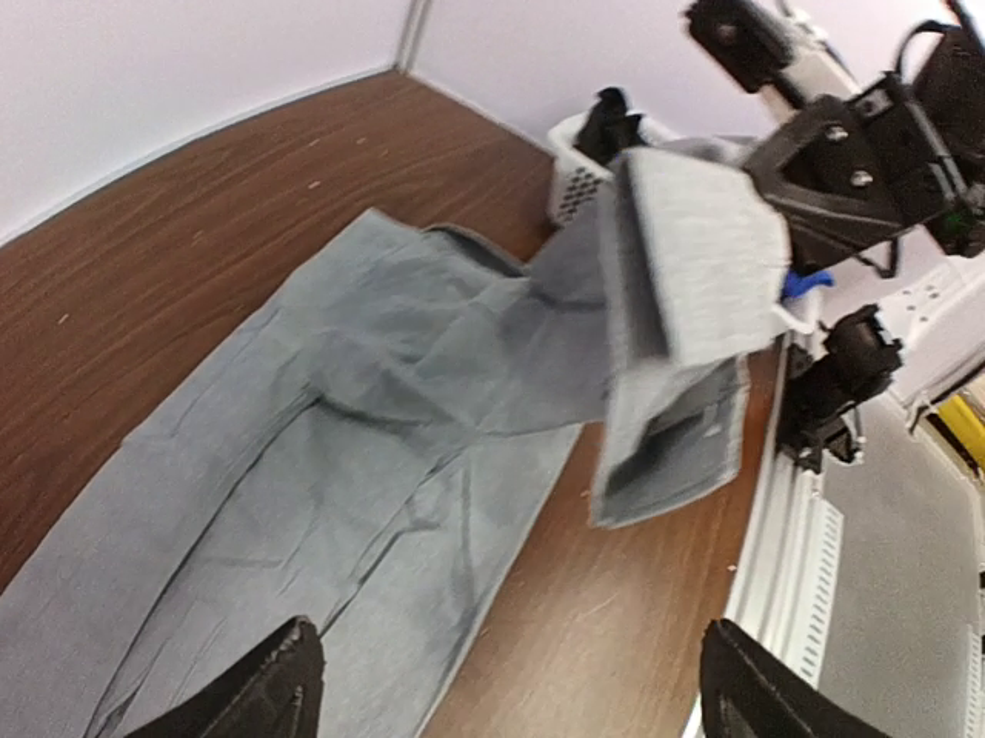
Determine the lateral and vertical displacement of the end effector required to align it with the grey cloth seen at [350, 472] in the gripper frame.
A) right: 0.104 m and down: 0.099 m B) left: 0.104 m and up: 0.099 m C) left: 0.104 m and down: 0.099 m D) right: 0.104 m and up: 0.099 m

C)

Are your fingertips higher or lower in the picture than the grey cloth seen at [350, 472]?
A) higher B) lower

B)

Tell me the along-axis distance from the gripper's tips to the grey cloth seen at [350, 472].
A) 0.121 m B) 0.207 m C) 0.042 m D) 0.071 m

B)

